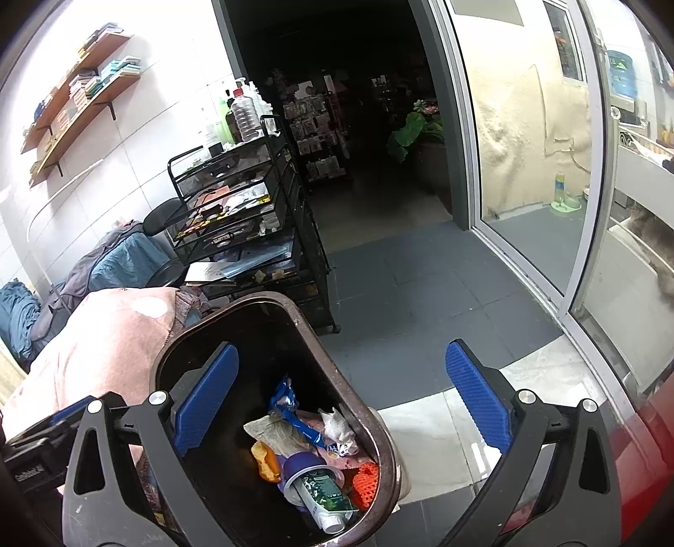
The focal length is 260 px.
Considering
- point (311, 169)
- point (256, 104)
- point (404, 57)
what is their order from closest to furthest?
point (256, 104)
point (404, 57)
point (311, 169)

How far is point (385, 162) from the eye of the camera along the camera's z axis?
3065 mm

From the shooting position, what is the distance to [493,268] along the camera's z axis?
1.14m

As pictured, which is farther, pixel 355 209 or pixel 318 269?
pixel 355 209

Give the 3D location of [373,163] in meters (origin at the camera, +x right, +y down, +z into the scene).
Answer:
(0.410, -1.417, 3.159)

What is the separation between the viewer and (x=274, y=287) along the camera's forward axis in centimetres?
76.5

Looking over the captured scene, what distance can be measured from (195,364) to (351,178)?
9.878ft

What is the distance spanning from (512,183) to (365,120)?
7.175 feet

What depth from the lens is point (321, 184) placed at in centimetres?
308.0

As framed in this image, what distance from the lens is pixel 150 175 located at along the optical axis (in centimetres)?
104.9

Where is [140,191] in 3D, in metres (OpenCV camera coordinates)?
(-1.133, -0.454, 1.084)

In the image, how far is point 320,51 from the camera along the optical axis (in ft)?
7.18

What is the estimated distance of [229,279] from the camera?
0.71 metres

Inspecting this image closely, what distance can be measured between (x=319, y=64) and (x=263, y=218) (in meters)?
2.77

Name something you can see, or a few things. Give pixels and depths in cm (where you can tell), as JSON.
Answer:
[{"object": "pink spotted blanket", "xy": [105, 341]}, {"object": "purple cup", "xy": [300, 461], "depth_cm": 30.5}, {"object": "black wire cart", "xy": [240, 211]}, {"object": "blue wrapper", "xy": [291, 406], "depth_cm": 36.0}, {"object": "glass sliding door", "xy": [531, 168]}]

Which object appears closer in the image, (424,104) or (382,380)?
(382,380)

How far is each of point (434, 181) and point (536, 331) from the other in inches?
62.09

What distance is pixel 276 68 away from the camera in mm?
2272
